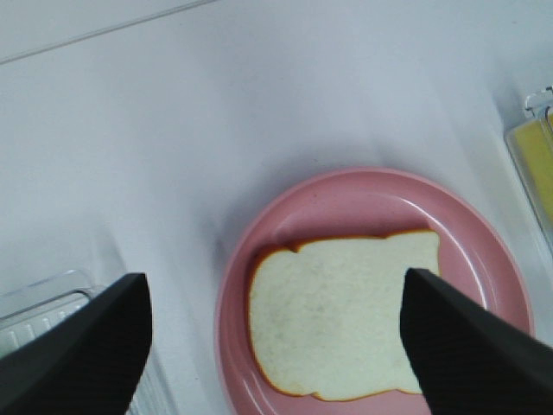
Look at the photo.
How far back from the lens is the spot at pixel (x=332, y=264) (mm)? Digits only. 277
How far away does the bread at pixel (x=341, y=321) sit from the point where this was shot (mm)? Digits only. 273
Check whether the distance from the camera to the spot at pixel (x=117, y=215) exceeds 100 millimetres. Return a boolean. true
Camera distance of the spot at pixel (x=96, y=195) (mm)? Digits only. 291
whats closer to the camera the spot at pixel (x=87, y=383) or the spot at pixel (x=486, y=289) spot at pixel (x=87, y=383)
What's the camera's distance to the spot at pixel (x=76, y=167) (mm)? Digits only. 292
